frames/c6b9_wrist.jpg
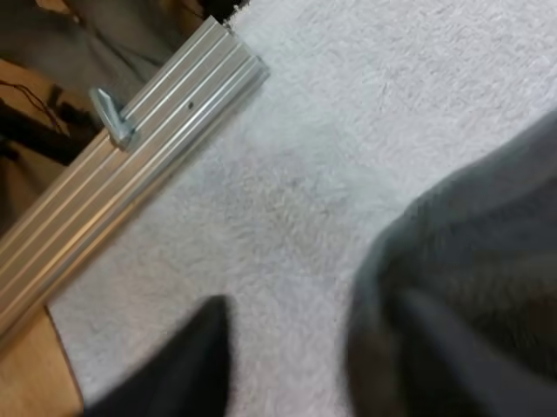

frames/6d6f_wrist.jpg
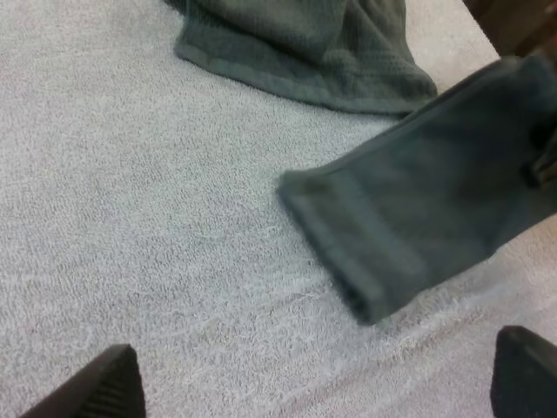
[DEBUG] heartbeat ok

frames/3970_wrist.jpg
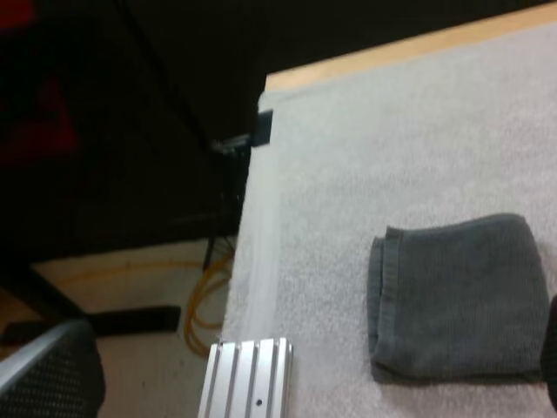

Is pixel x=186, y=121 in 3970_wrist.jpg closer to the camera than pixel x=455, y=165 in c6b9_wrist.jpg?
No.
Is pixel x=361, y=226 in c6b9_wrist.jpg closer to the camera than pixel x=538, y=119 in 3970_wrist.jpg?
Yes.
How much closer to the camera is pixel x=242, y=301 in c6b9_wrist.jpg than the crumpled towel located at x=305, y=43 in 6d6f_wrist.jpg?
144 mm.
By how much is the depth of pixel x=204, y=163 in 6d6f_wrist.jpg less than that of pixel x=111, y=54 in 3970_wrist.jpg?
643 mm.
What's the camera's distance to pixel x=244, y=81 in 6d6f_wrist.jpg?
Approx. 458 mm.
